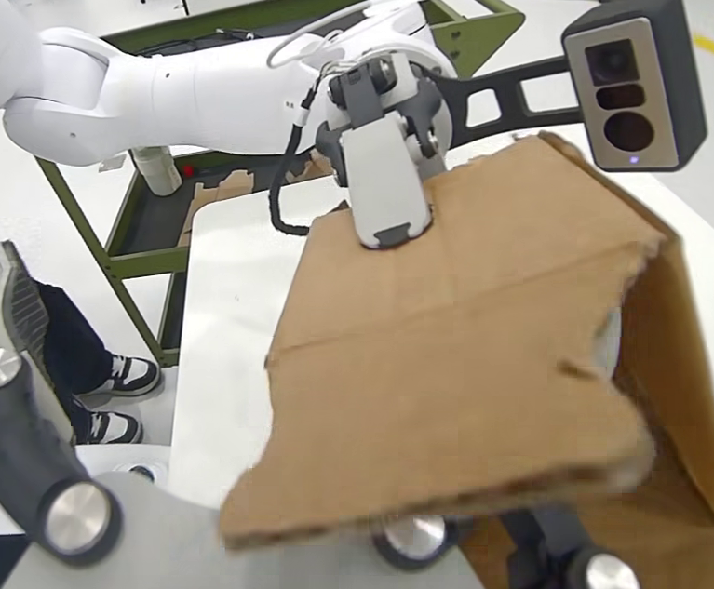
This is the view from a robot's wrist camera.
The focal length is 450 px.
Where along the depth axis is the point at (168, 199), counting from the camera, in mm? Just the number. -> 912
The point at (690, 236) — depth, in mm? Just the number. -> 534
What's the z-distance of the point at (3, 170) from the camera, in mm? Just the number. -> 1786
ok so the point at (618, 160) and the point at (144, 462), which one is further away from the camera in this shot -> point at (144, 462)
